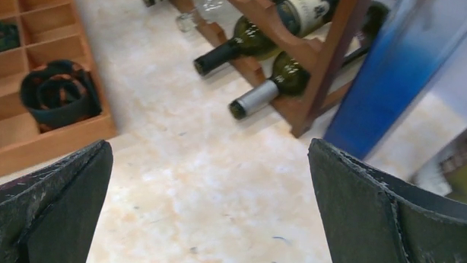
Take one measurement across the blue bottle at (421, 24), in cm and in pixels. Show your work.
True size ≈ 5.8 cm
Edge pixels: (395, 6), (455, 48)
Size in the image = √((455 - 395)² + (48 - 6)²) = 73 px
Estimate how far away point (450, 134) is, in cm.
47.4
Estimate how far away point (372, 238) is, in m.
0.090
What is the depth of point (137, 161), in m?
0.434
